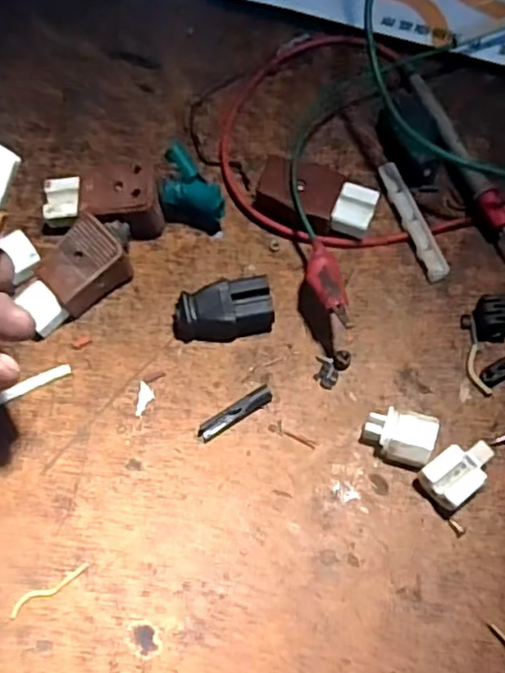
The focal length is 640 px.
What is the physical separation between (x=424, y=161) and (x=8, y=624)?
0.990 ft

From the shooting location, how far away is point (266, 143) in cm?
37.6

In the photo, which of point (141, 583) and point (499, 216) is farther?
point (499, 216)

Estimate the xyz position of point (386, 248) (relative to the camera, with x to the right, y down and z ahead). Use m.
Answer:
(0.067, -0.040, 0.345)

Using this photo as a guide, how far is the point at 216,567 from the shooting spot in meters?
0.271

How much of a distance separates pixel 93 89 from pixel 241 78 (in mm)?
83

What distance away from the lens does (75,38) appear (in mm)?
412

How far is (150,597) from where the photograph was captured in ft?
0.871

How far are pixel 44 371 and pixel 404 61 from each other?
255 mm

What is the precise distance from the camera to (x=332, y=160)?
371 millimetres

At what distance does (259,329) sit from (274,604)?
0.132 meters

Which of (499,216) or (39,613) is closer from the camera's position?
(39,613)

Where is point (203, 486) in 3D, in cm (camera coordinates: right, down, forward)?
(-2.3, 7.1, 28.9)

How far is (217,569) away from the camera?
271 millimetres

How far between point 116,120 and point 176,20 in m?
0.073

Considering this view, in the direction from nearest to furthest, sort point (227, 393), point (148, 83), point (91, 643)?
point (91, 643) → point (227, 393) → point (148, 83)

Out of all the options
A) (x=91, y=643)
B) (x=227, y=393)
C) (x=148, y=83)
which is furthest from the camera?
(x=148, y=83)

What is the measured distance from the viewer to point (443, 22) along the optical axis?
399mm

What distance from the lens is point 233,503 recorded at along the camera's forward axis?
0.285m

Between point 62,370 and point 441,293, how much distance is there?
192mm

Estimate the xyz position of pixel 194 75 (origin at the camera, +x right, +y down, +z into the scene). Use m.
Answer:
(-0.033, -0.138, 0.399)

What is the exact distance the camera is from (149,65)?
15.80 inches

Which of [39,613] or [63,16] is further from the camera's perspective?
[63,16]
